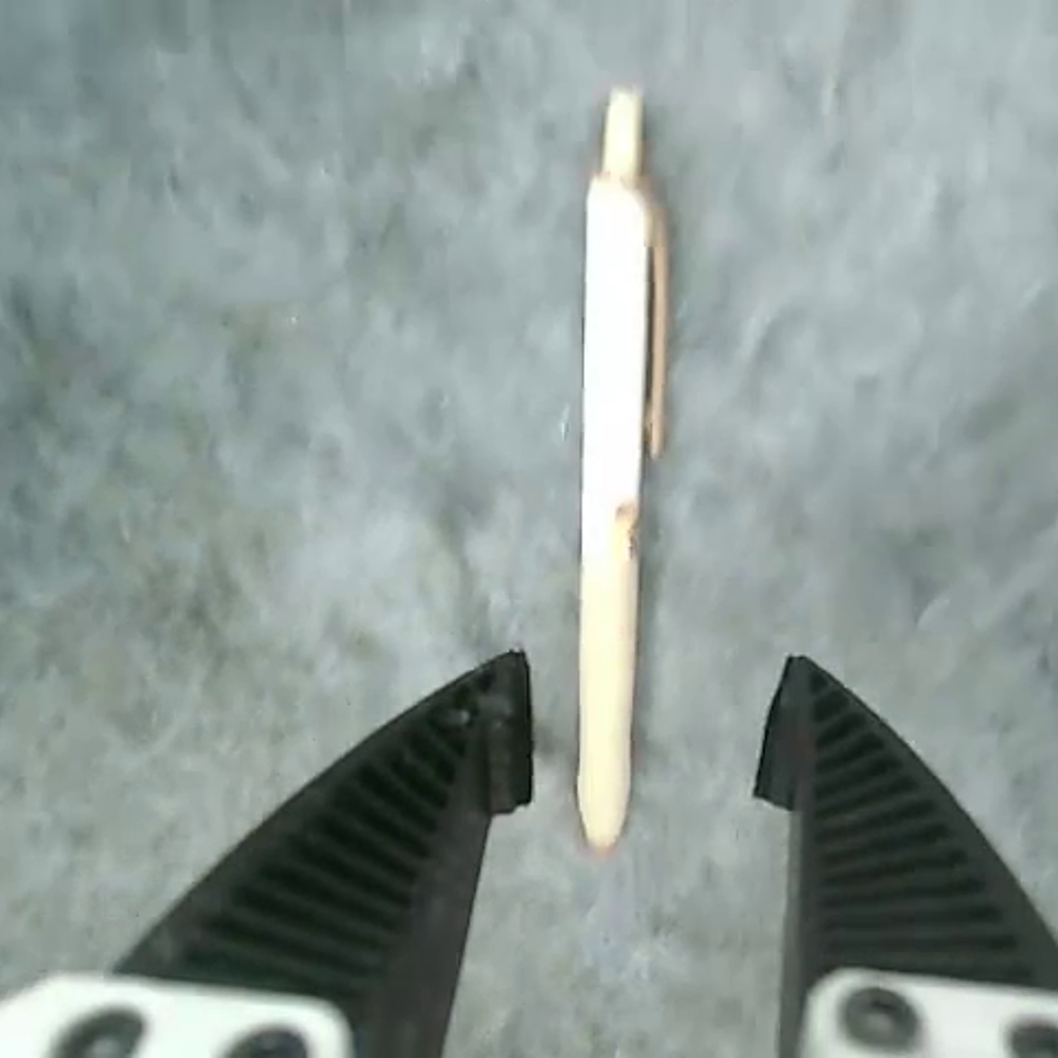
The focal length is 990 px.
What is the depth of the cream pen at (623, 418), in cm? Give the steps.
Actual size ≈ 14.8 cm
Edge pixels: (616, 841), (629, 89)
Size in pixels = √((629 - 616)² + (841 - 89)²) = 752 px
Depth = focal length × actual size / size in pixels = 990 × 14.8 / 752 = 19.5 cm
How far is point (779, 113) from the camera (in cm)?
16.7
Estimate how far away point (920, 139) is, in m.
0.170
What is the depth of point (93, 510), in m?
0.186
